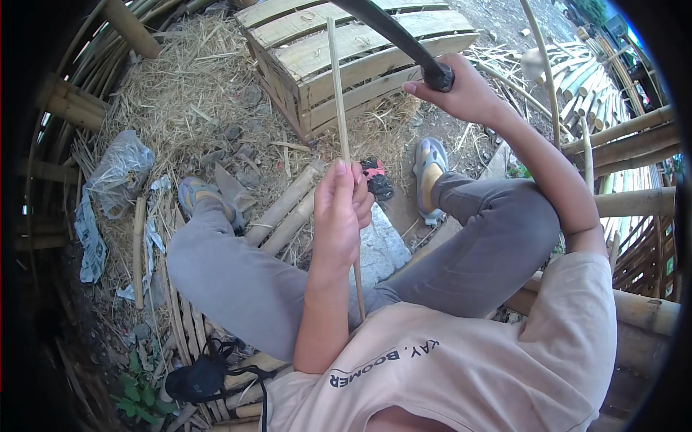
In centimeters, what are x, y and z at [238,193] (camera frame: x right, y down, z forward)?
(-35.7, -9.2, 62.8)

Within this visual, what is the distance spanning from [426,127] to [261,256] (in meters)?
0.730

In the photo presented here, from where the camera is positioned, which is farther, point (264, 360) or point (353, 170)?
point (264, 360)

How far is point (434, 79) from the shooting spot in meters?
0.196

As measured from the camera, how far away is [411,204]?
709 mm

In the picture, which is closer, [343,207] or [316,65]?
[343,207]

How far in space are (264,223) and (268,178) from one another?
0.531 ft

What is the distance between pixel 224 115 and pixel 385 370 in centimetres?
87.1

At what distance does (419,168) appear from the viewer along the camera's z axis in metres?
0.685

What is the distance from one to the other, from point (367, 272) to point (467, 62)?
52.1cm

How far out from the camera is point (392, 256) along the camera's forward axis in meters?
0.594

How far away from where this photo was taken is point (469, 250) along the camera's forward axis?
12.15 inches

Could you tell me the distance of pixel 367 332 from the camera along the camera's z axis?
1.028 feet

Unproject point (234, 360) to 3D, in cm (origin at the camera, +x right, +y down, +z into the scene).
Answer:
(-42.1, 49.3, 59.7)

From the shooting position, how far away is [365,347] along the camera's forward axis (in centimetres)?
28.7

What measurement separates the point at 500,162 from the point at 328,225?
0.860m

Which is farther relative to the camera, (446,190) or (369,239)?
(369,239)

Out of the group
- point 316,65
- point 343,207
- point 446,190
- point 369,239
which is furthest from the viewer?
point 369,239

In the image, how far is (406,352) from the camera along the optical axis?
0.757 ft

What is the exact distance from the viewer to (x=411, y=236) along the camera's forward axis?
2.306ft

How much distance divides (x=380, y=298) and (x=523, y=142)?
0.410 meters

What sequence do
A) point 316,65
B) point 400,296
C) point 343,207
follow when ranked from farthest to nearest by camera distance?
point 400,296, point 316,65, point 343,207

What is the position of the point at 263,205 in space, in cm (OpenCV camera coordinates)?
(-28.3, -5.6, 66.9)
